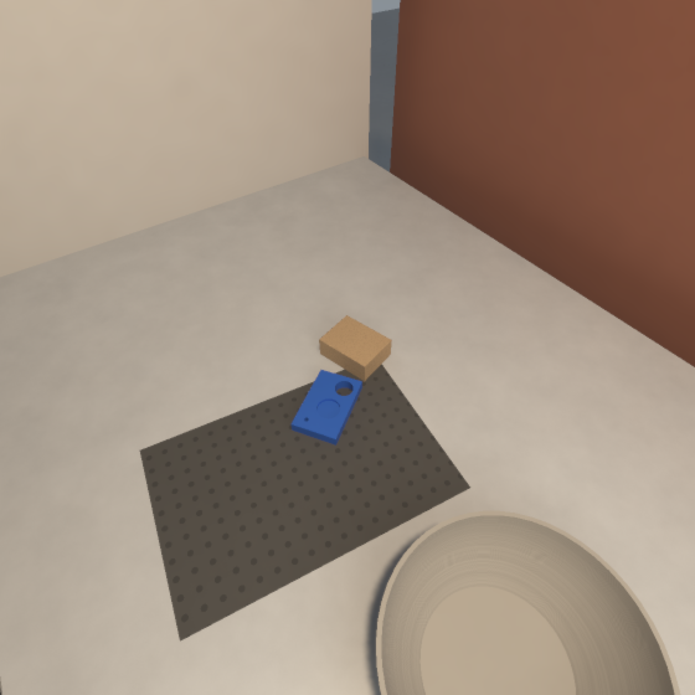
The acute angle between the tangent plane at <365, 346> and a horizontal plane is 0°.
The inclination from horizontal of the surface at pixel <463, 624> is 0°.
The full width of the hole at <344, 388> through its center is 2cm.
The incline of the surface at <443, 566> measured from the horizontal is 58°.
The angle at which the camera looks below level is 48°.
